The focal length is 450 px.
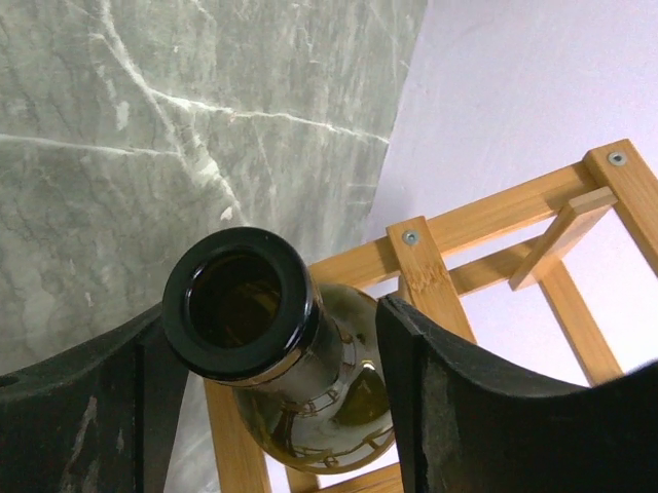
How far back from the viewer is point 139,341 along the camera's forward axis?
0.095m

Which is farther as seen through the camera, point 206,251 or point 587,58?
point 587,58

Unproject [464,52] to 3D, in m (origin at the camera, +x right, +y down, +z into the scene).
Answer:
(0.115, -0.165, 0.385)

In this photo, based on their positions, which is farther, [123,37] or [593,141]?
[593,141]

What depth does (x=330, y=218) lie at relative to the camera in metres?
0.363

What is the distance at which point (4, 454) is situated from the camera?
2.07 inches

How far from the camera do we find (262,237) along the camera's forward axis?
86 mm

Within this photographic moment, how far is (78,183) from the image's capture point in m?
0.133

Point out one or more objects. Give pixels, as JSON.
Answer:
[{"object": "wine bottle", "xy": [312, 401]}]

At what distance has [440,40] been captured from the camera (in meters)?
0.388

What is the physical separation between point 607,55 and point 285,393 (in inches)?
14.57

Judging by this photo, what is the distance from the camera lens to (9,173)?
11.2 cm

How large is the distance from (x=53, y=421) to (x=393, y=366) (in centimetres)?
7.7

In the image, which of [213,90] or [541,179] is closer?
[213,90]

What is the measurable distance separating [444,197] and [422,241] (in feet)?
0.785

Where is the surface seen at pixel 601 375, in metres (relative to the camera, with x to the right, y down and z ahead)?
(0.171, 0.081, 0.289)

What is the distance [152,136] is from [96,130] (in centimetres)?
2.4

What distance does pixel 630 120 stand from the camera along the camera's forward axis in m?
0.358
